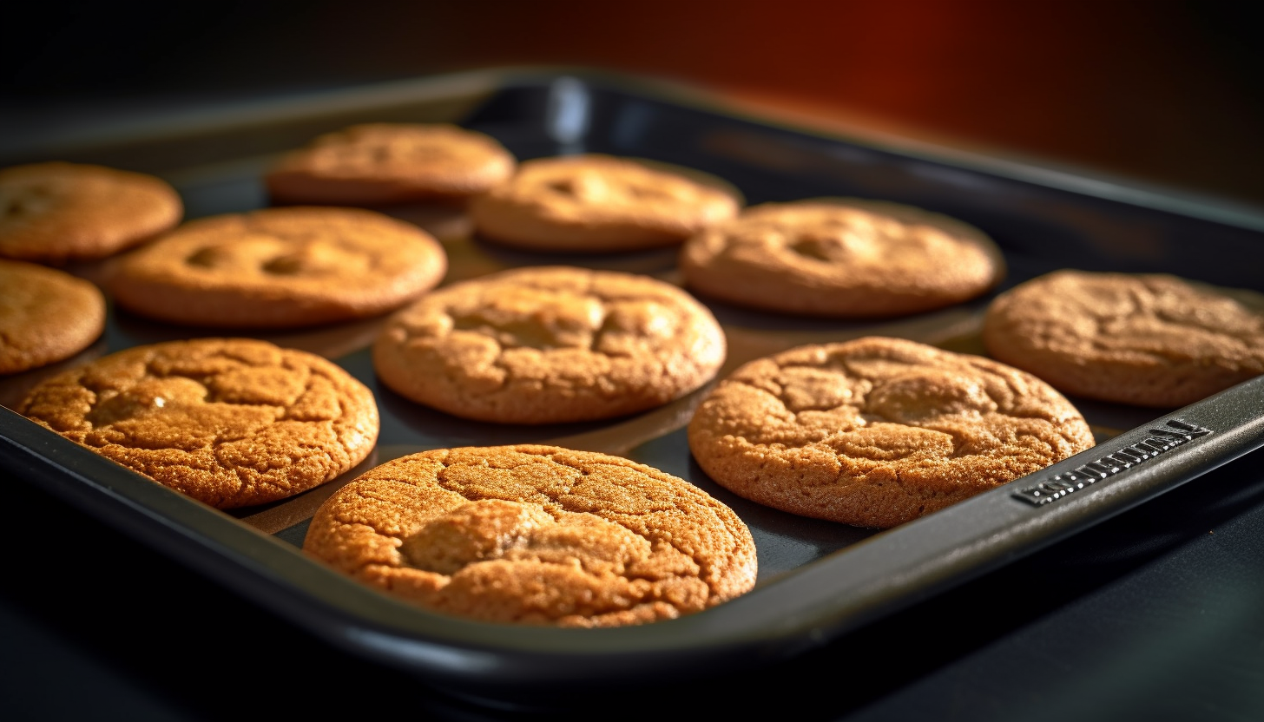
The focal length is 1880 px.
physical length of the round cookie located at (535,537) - 3 inches.
